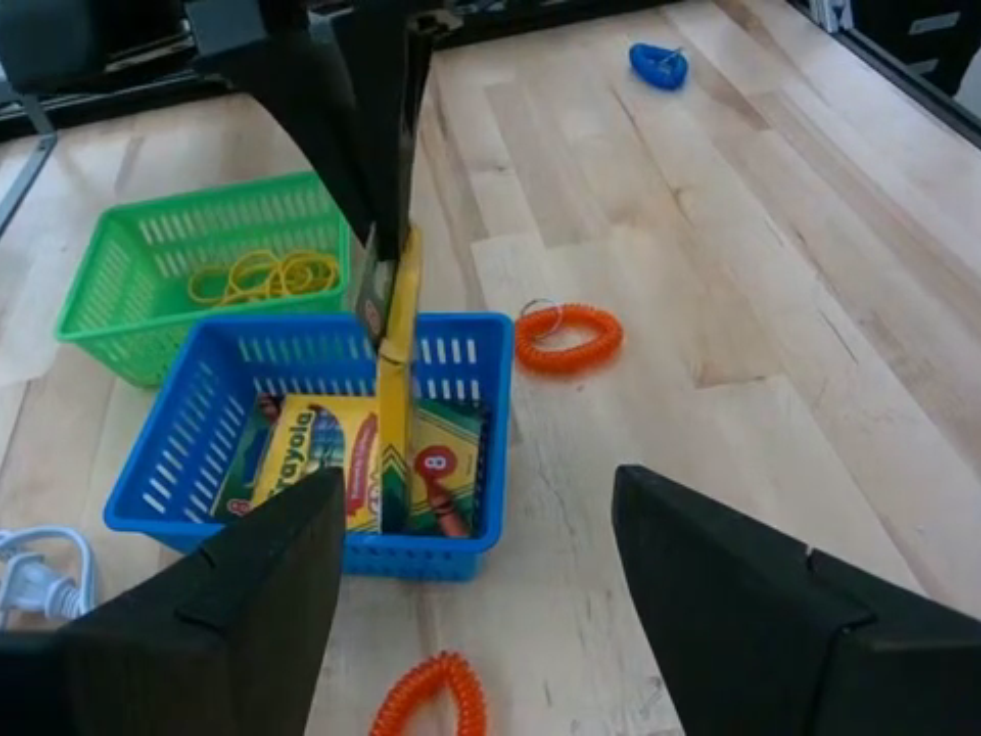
the blue basket seen at x=250, y=356 L-R distance from jaws: 9.6 centimetres to the left.
the green basket seen at x=219, y=232 side relative to gripper (left/right): Left.
forward gap from the jaw tips along the tool axis to the blue basket seen at x=250, y=356: 21.3 centimetres.
the green basket seen at x=219, y=232 forward separation from the gripper tips along the tool axis: 31.7 centimetres.
